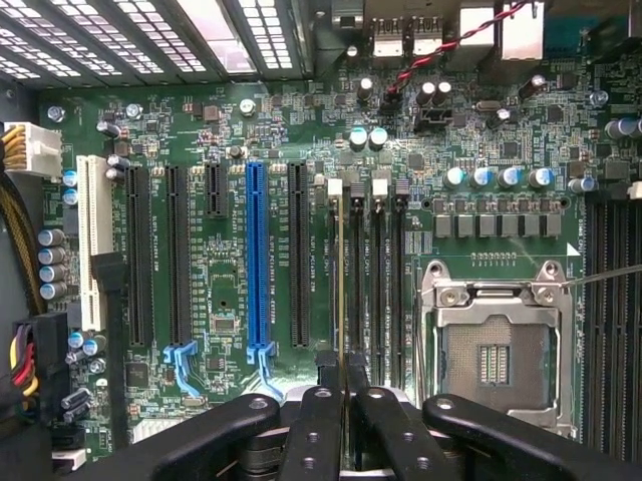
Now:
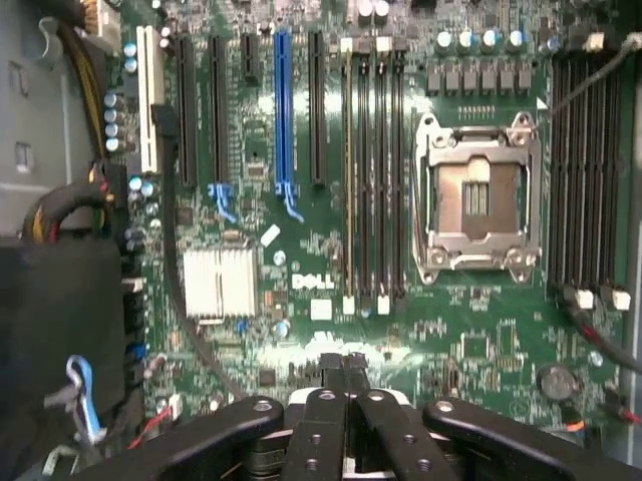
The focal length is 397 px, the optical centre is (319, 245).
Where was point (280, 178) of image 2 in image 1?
[253, 341]
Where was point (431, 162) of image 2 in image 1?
[440, 323]
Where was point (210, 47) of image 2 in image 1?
[167, 179]
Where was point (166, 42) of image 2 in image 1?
[113, 172]
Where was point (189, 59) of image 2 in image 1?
[142, 190]
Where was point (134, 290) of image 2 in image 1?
[74, 468]
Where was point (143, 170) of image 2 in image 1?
[85, 328]
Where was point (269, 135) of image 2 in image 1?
[240, 282]
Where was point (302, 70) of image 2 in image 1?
[281, 204]
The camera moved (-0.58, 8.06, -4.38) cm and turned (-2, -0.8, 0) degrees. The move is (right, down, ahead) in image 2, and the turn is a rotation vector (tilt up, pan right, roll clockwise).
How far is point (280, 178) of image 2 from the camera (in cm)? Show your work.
Match in image 1: (253, 341)
Lens distortion: small
Corrected for the turn = (253, 341) rotated by (2, 0.8, 0) degrees = (259, 326)
Disparity in y = 326 - 178 = 148 px
Pixels from centre = 326 - 245 = 81 px
Depth = (focal length * move down - pixels from centre * move ahead) / disparity = (397 * 8.06 - 81 * (-4.38)) / 148 = (3199.82 - (-354.78)) / 148 = 3554.6 / 148 = 24.0 cm
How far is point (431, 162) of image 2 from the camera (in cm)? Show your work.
Match in image 1: (440, 323)
Lens distortion: small
Corrected for the turn = (440, 323) rotated by (2, 0.8, 0) degrees = (445, 309)
Disparity in y = 309 - 162 = 147 px
Pixels from centre = 309 - 245 = 64 px
Depth = (focal length * move down - pixels from centre * move ahead) / disparity = (397 * 8.06 - 64 * (-4.38)) / 147 = (3199.82 - (-280.32)) / 147 = 3480.14 / 147 = 23.7 cm
